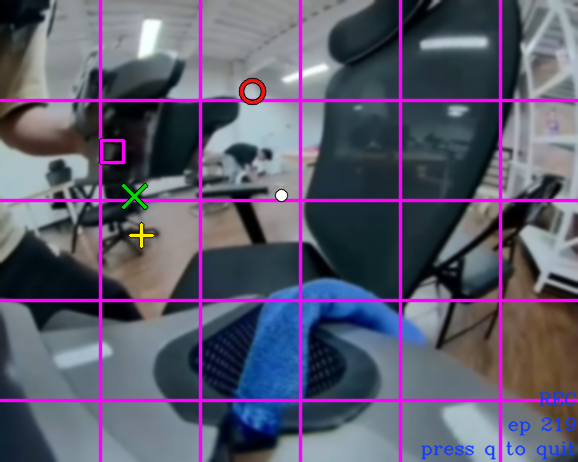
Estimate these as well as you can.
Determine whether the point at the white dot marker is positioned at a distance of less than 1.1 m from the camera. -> Nope.
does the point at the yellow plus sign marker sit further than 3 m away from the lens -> Nope.
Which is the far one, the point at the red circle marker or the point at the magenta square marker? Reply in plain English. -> Of the point at the red circle marker and the point at the magenta square marker, the one with the larger depth is the point at the red circle marker.
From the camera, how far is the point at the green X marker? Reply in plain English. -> As far as I can tell, the point at the green X marker is 1.28 m from the camera.
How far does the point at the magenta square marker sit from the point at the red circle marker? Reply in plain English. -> Going straight from the point at the red circle marker to the point at the magenta square marker covers 4.67 m.
